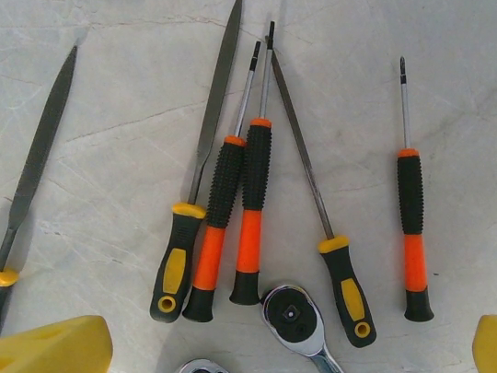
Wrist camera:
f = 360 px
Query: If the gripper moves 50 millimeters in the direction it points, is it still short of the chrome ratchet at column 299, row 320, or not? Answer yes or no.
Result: yes
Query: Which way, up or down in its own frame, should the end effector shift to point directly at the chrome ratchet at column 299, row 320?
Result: down
